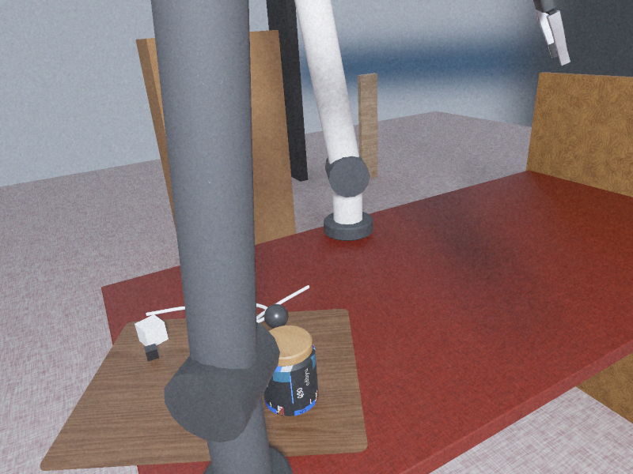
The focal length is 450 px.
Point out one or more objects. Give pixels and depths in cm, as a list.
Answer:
- block (151, 331): 75.5 cm
- jar (293, 373): 57.3 cm
- ball (276, 316): 76.8 cm
- cube (151, 351): 72.8 cm

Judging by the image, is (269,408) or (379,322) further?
(379,322)

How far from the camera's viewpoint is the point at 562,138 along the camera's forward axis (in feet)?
4.535

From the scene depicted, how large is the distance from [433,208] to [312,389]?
781mm

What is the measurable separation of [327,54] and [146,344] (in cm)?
66.8

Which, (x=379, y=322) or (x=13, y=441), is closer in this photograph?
(x=379, y=322)

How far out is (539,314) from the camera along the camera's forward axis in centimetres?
78.5

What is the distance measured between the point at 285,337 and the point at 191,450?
0.181 m

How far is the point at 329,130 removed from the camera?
101.3 centimetres

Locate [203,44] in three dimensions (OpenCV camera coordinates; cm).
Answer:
(-6.8, -11.6, 27.1)

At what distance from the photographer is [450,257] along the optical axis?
0.993 m

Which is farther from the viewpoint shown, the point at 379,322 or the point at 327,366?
the point at 379,322

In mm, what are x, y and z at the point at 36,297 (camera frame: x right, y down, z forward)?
(-1458, 316, 2349)

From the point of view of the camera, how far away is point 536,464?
4.275 ft

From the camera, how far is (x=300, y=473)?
53.1 cm

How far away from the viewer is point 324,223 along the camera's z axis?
112.6 centimetres

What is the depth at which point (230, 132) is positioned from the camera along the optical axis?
0.988 ft

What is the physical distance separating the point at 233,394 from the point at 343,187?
28.73 inches
